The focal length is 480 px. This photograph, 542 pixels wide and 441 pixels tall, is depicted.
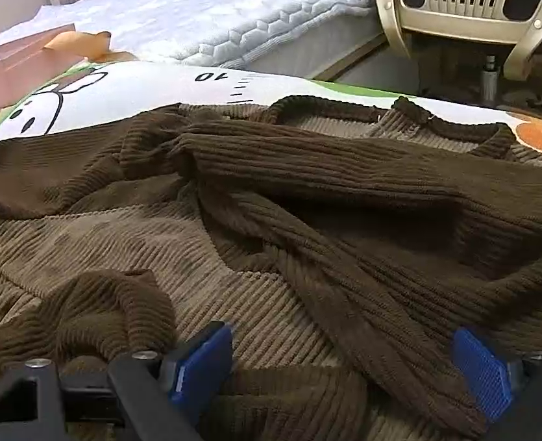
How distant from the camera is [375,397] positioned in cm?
13.0

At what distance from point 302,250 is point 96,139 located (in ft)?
0.718

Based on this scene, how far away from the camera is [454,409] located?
0.114m

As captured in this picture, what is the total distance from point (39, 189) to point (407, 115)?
23.4 centimetres

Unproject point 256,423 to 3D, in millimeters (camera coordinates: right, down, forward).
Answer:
(-5, 53, 119)

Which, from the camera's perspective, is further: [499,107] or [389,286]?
[499,107]

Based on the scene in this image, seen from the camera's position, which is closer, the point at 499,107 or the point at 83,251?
the point at 83,251

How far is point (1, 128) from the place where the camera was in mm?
466

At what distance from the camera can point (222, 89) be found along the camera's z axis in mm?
386

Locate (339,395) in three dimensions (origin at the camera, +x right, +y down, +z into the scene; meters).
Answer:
(0.018, 0.048, 0.126)

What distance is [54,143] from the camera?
1.074 feet

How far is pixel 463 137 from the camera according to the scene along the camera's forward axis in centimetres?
25.3

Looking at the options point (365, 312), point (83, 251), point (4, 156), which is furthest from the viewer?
point (4, 156)

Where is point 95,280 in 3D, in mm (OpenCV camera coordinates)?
(-64, 21, 165)

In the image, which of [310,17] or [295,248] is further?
[310,17]

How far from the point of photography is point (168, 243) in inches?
8.09

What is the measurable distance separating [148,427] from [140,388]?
0.042ft

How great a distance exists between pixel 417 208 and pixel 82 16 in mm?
1381

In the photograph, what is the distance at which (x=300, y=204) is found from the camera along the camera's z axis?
0.185m

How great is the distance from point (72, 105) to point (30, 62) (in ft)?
0.882

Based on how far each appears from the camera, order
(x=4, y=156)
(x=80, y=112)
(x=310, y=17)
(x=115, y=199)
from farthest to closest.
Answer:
(x=310, y=17), (x=80, y=112), (x=4, y=156), (x=115, y=199)

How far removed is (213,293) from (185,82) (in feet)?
0.960

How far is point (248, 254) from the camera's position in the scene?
0.594ft
